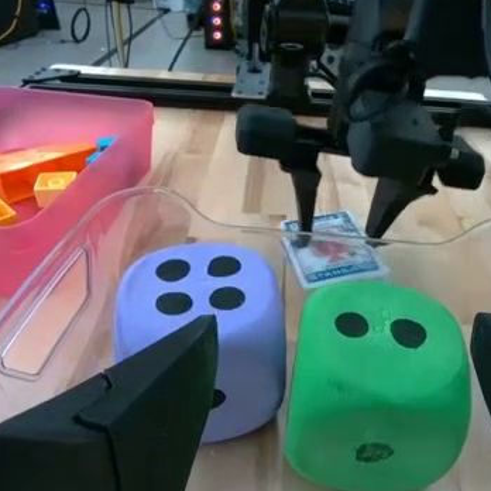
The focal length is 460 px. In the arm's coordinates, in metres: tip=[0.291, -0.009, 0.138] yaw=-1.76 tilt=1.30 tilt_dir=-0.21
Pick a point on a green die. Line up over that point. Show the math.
Green die: pixel (377, 376)
Going straight down, the gripper lands: below the picture
Offset right in the picture ≈ 0.024 m
Offset up in the picture ≈ 0.046 m
Picture right, in the arm's axes = (cos(yaw), sin(yaw)) = (cos(-1.76), sin(-1.76)) = (-0.188, -0.982)
Picture up, in the arm's axes = (-sin(yaw), cos(yaw)) = (0.982, -0.188)
Move = offset right * picture right + offset up * picture up = 0.024 * (-0.188, -0.982) + 0.046 * (0.982, -0.188) = (0.041, -0.032) m
Target = tip + move = (0.291, -0.009) + (0.041, -0.032) = (0.332, -0.041) m
Length of the move = sqrt(0.041^2 + (-0.032)^2) = 0.052 m
Lined up before the move (within 0.02 m)? 0.052 >= 0.02, so no
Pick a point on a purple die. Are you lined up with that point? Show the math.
Purple die: pixel (250, 350)
Going straight down, the gripper lands: below the picture
Offset right in the picture ≈ -0.032 m
Offset up in the picture ≈ 0.071 m
Picture right, in the arm's axes = (cos(yaw), sin(yaw)) = (cos(-1.76), sin(-1.76)) = (-0.188, -0.982)
Picture up, in the arm's axes = (-sin(yaw), cos(yaw)) = (0.982, -0.188)
Move = offset right * picture right + offset up * picture up = -0.032 * (-0.188, -0.982) + 0.071 * (0.982, -0.188) = (0.076, 0.018) m
Target = tip + move = (0.291, -0.009) + (0.076, 0.018) = (0.367, 0.009) m
Length of the move = sqrt(0.076^2 + 0.018^2) = 0.078 m
Lined up (within 0.02 m)? 0.078 >= 0.02, so no
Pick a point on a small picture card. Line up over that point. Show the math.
Small picture card: pixel (335, 254)
Going straight down, the gripper lands: below the picture
Offset right in the picture ≈ 0.025 m
Offset up in the picture ≈ 0.248 m
Picture right, in the arm's axes = (cos(yaw), sin(yaw)) = (cos(-1.76), sin(-1.76)) = (-0.188, -0.982)
Picture up, in the arm's axes = (-sin(yaw), cos(yaw)) = (0.982, -0.188)
Move = offset right * picture right + offset up * picture up = 0.025 * (-0.188, -0.982) + 0.248 * (0.982, -0.188) = (0.239, -0.071) m
Target = tip + move = (0.291, -0.009) + (0.239, -0.071) = (0.530, -0.080) m
Length of the move = sqrt(0.239^2 + (-0.071)^2) = 0.249 m
Lined up before the move (within 0.02 m)? 0.249 >= 0.02, so no
